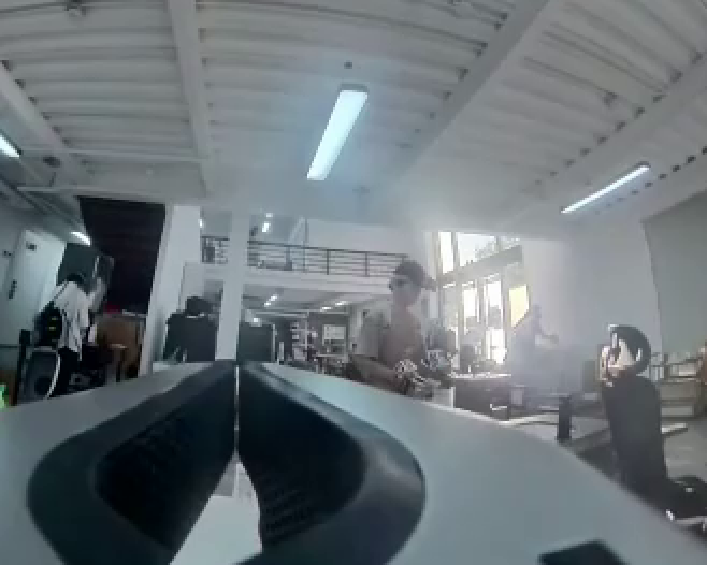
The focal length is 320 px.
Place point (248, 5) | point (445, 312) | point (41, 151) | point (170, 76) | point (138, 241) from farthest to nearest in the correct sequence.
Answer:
point (445, 312) > point (138, 241) > point (41, 151) > point (170, 76) > point (248, 5)

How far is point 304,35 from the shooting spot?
1573 mm

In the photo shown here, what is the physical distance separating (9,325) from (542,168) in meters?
7.533

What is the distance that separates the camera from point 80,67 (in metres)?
1.400

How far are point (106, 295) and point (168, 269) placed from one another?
100.5 cm

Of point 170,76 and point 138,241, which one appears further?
point 138,241

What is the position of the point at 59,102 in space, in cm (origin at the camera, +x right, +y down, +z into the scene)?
(-238.7, -143.9, 165.9)

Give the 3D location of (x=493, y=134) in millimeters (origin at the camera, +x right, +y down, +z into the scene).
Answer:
(1294, -1218, 2730)

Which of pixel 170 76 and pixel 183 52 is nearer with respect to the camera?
pixel 183 52

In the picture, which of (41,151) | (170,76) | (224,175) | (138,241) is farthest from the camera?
(138,241)

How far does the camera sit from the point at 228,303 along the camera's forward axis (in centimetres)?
334.3

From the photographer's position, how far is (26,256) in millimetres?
3475

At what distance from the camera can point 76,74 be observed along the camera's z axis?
1.440 metres

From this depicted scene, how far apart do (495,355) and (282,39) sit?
6.680 m

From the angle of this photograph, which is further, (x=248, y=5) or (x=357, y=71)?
(x=357, y=71)

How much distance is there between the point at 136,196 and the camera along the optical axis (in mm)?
3103

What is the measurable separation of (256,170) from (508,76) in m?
2.547

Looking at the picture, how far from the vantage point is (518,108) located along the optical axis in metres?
2.395

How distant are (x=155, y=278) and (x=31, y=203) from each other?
229.2cm

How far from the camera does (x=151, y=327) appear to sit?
3.242 meters

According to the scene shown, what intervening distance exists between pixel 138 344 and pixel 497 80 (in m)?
3.991

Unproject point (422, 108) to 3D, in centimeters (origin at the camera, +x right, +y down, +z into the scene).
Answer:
(60.1, -130.3, 236.7)

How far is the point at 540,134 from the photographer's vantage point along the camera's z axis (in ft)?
9.057
